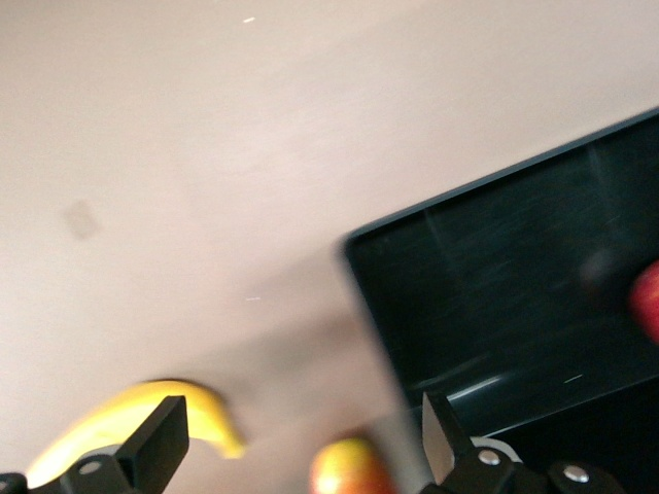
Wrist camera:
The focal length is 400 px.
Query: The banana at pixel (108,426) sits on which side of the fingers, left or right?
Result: Left.
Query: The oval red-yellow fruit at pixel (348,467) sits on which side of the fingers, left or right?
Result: Right.
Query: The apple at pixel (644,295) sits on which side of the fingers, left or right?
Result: Right.
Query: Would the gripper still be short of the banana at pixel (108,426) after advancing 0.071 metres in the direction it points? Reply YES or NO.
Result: YES.
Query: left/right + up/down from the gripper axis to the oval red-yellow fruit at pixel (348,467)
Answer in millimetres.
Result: 23 millimetres to the right; 129 millimetres down.
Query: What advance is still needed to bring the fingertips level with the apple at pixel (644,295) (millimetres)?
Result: Roughly 165 millimetres.
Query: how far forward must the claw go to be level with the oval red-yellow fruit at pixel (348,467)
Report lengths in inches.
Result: Roughly 5.9 inches.
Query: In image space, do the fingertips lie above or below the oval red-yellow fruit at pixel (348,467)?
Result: Above.
